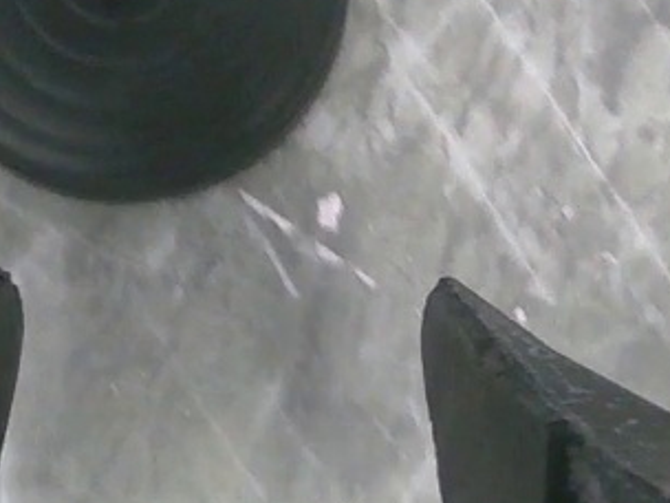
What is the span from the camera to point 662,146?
0.249 m

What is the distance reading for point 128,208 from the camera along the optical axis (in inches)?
9.31

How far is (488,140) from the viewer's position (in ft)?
0.804

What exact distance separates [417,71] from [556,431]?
6.56 inches

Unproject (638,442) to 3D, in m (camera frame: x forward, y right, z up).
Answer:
(0.088, 0.027, -0.017)

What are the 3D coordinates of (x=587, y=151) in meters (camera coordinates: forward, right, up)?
(0.247, 0.064, 0.026)

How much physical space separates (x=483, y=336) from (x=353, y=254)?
12.3 cm

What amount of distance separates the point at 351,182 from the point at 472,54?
0.046m

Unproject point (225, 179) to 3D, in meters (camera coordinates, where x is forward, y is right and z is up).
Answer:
(0.239, -0.028, 0.018)

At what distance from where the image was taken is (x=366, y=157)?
0.795 feet

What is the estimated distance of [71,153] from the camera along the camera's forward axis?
223 millimetres

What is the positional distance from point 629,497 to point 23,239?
19.1cm

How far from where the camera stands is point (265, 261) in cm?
23.8

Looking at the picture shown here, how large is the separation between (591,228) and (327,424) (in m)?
0.083

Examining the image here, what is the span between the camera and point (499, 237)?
243 millimetres

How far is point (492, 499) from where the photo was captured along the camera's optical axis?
109mm

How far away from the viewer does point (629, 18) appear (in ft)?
0.822
